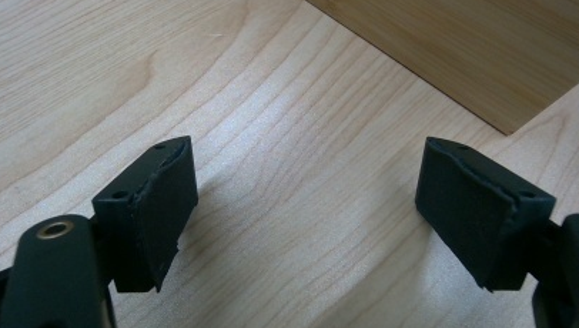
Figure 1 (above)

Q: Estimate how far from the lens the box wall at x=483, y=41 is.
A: Roughly 9.8 centimetres from the viewpoint.
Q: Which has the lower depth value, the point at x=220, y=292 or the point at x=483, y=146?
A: It looks like the point at x=220, y=292 is nearer.
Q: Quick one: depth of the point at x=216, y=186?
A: I'd estimate 10.4 centimetres.
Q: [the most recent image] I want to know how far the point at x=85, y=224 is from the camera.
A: Somewhere near 6.1 centimetres.
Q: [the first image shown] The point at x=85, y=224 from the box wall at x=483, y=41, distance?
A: About 12.0 centimetres, straight-line.
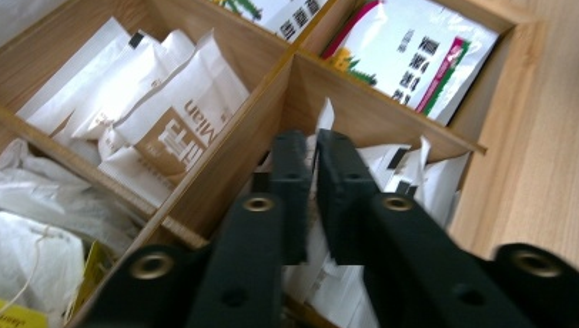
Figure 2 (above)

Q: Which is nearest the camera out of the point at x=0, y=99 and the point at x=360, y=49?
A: The point at x=0, y=99 is nearer the lens.
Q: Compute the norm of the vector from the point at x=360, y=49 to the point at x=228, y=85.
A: The distance is about 5.8 centimetres.
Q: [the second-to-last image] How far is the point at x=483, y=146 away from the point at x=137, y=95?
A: Close to 13.2 centimetres.
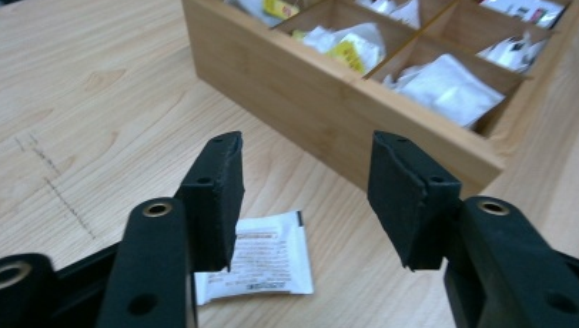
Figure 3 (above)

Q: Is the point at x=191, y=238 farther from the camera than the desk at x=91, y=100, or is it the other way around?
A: The farther one is the desk at x=91, y=100.
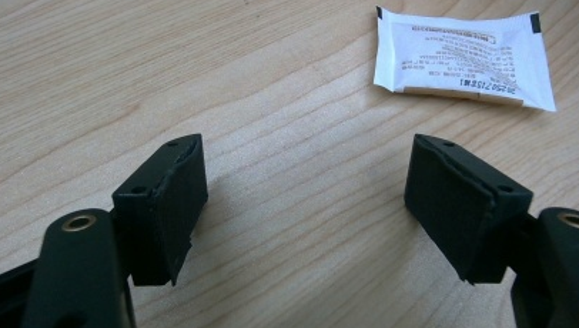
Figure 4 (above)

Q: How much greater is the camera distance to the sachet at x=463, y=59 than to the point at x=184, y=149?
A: 3.9 centimetres, approximately.
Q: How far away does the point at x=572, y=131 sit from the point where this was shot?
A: It's roughly 11.7 centimetres from the lens.
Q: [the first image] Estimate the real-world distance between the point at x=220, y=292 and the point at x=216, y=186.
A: About 3.4 centimetres, straight-line.
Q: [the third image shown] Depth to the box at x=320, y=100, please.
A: Its depth is about 18.9 centimetres.
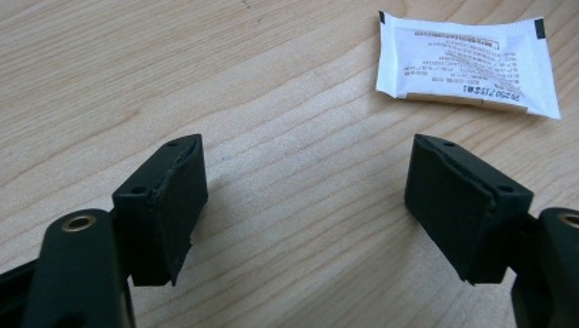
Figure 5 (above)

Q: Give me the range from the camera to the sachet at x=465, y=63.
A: 12.1 centimetres or so.
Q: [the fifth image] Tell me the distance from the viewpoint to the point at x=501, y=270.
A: 6.5 centimetres or so.
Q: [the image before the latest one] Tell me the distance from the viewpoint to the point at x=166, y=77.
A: It's about 12.5 centimetres away.
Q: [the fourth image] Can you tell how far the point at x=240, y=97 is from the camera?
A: It's about 12.1 centimetres away.
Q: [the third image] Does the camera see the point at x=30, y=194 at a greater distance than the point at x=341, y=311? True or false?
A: true
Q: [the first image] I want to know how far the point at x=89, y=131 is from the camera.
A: Depth: 11.2 centimetres.
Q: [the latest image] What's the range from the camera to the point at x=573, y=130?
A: I'd estimate 11.8 centimetres.
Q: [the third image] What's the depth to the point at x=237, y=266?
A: Maybe 17.1 centimetres.
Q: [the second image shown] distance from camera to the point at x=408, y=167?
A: Roughly 10.1 centimetres.
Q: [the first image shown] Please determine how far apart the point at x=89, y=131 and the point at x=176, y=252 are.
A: The distance is about 6.6 centimetres.
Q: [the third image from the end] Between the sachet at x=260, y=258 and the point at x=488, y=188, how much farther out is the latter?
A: That's about 4.9 centimetres.
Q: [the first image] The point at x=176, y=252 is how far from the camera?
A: The depth is 7.7 centimetres.
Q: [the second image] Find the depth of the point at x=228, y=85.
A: 12.2 centimetres or so.
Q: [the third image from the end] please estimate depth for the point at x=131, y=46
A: Roughly 29.7 centimetres.
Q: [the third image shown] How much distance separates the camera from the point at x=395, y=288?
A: I'd say 17.6 centimetres.
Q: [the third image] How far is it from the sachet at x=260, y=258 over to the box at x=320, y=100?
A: Just about 10.0 centimetres.
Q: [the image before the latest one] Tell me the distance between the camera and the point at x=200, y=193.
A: The depth is 8.9 centimetres.
